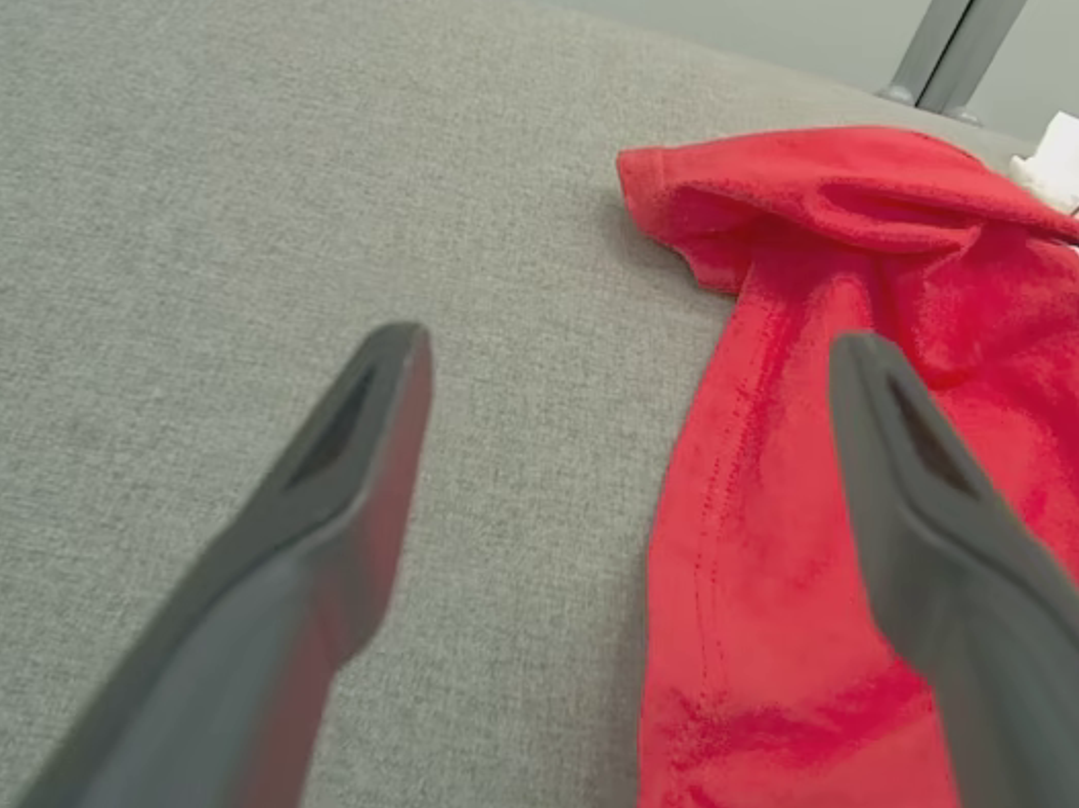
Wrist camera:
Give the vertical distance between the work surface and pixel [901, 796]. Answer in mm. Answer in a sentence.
It's 16 mm up.

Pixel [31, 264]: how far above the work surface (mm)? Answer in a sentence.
It's 0 mm up.

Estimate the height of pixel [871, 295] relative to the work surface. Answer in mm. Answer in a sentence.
It's 21 mm up.

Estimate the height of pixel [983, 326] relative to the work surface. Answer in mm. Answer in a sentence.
It's 22 mm up.

